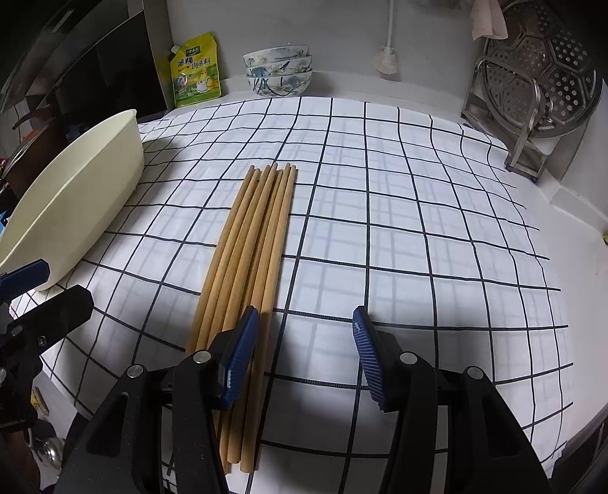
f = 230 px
[INFO] the spot at (169, 281) observed depth: 148 mm
[INFO] the checked cloth at (399, 227) depth value: 171 mm
[INFO] depth offset the spot at (477, 151) relative to the spot at (308, 374): 121 mm
[INFO] depth reading for the spot at (218, 228): 175 mm
[INFO] farther from camera (the spot at (288, 285) vs the spot at (348, 394)): The spot at (288, 285)
[INFO] the spot at (312, 449) depth: 90 mm
